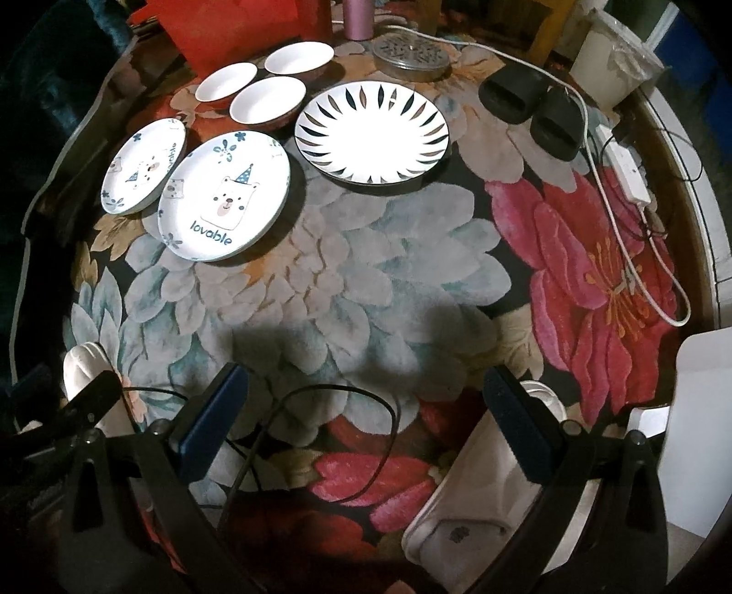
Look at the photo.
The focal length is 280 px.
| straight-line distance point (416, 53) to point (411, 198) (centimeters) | 30.3 |
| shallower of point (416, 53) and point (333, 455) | point (333, 455) |
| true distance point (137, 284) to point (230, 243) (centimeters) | 16.5 |
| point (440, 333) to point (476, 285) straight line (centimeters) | 7.2 |
